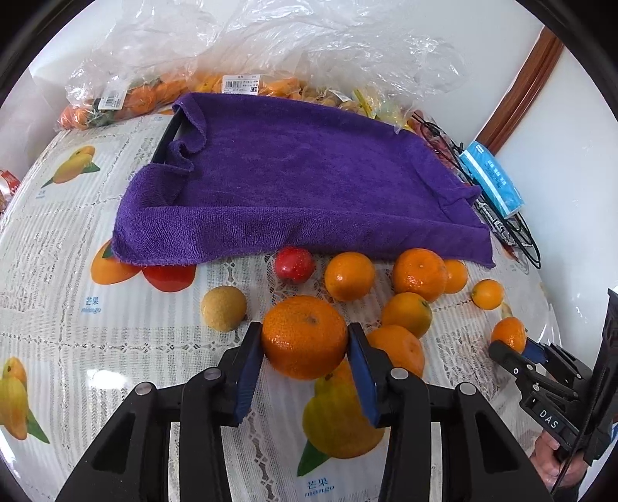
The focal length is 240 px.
> Say the depth of the spot at (483, 388). No need to be exact. Spell it out.
Fifteen centimetres.
> Looking at this photo, what's the depth of the spot at (283, 223)? No need to be exact. Spell it out.
Fourteen centimetres.
> Can you tell how much farther the camera is from the spot at (467, 112) than from the spot at (244, 74)? No need to be exact. Spell it out.
Eighteen centimetres.
> Find the depth of the spot at (426, 326). No need to be exact. Spell it out.
Thirteen centimetres.
